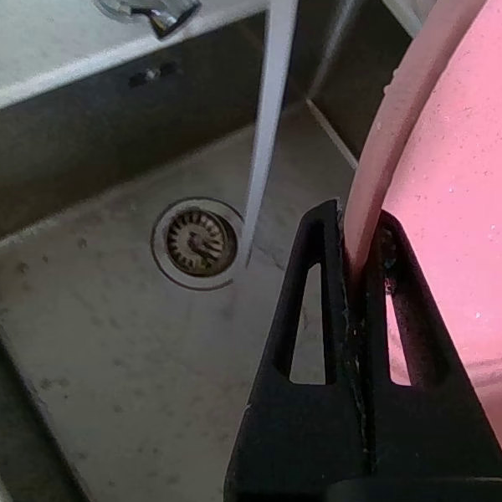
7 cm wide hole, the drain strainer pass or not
No.

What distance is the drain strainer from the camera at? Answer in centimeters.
62.2 cm from the camera.

